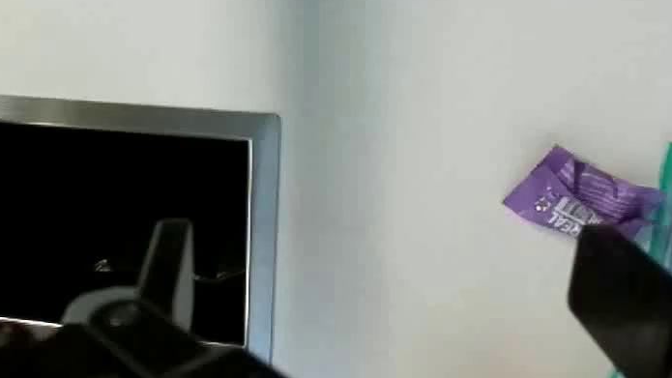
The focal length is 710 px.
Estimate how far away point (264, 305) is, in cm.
47.2
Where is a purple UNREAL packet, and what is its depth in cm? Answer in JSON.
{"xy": [570, 196], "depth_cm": 38.5}
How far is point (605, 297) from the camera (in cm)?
14.7
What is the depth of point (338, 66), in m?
0.400
